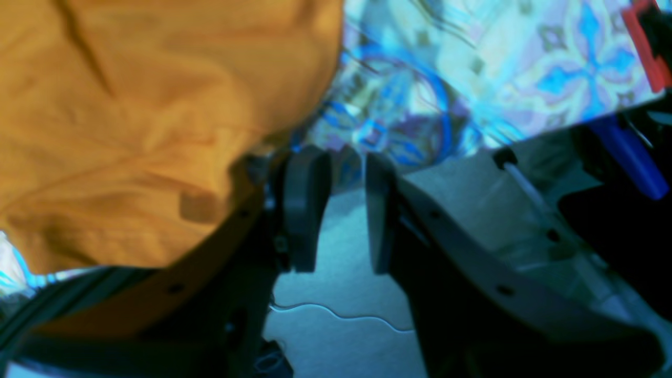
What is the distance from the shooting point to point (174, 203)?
14.6 cm

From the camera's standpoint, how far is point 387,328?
3.515ft

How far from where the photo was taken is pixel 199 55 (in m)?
0.137

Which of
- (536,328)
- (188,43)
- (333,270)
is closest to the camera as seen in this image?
(536,328)

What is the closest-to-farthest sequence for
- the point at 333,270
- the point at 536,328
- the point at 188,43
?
1. the point at 536,328
2. the point at 188,43
3. the point at 333,270

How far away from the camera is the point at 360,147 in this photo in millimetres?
158

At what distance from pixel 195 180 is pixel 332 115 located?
78 millimetres

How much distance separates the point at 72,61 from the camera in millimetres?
138

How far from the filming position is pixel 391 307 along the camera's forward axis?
1054 mm

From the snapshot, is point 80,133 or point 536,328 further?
point 80,133

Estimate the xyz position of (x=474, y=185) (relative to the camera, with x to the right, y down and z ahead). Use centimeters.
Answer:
(47.6, -2.0, 97.7)

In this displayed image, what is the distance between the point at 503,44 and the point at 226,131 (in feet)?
0.495

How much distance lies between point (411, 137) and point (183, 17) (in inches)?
5.04

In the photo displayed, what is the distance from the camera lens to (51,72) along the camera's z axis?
13.8 cm

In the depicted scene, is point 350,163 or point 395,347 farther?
point 395,347

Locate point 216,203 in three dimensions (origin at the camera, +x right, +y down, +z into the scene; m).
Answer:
(-0.059, 0.006, 0.142)

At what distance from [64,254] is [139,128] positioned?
0.273 feet

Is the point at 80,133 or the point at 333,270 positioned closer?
the point at 80,133

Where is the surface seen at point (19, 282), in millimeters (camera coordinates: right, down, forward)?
(-184, 54, 164)

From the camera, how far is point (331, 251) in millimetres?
973

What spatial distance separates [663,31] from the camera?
152 mm

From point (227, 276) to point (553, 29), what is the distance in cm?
19.5
